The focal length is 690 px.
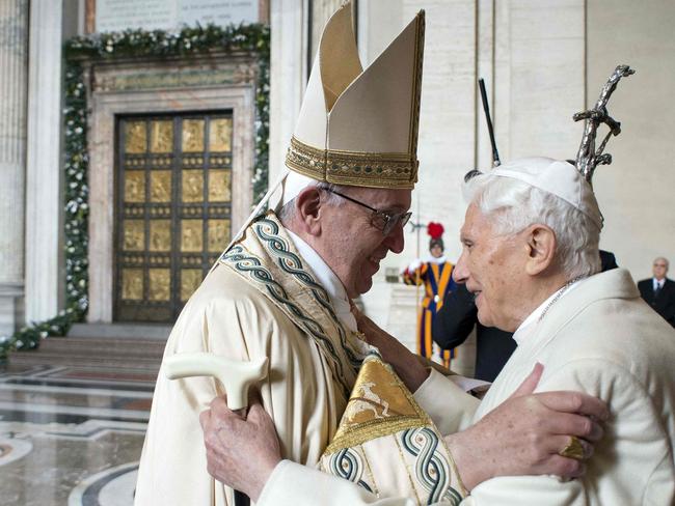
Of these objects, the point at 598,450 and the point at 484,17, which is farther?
the point at 484,17

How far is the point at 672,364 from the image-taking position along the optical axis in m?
1.33

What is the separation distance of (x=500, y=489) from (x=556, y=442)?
141mm

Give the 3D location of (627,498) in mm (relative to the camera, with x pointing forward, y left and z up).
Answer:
(1259, -526, -445)

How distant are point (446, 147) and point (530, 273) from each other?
6935mm

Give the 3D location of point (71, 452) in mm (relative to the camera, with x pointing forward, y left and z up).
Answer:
(4934, 1892, -1420)

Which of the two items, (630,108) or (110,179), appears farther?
(110,179)

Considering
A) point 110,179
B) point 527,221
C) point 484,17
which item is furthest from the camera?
point 110,179

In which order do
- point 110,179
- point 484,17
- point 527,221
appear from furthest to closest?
point 110,179 → point 484,17 → point 527,221

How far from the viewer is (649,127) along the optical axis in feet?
28.3

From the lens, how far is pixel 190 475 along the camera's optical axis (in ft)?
5.00

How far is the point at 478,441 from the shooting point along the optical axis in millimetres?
1319

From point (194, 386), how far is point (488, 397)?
2.30ft

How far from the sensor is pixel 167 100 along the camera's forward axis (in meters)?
10.1

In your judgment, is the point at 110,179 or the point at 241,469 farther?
the point at 110,179

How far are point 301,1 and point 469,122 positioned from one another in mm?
2860

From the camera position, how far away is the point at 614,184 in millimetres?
8594

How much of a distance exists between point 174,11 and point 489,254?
9522 mm

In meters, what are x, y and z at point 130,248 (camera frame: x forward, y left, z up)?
(10.46, 3.12, 0.07)

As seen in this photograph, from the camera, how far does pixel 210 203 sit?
1022cm

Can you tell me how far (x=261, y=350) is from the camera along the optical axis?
153cm

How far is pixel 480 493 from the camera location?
4.20 feet

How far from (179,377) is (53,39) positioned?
10.0m
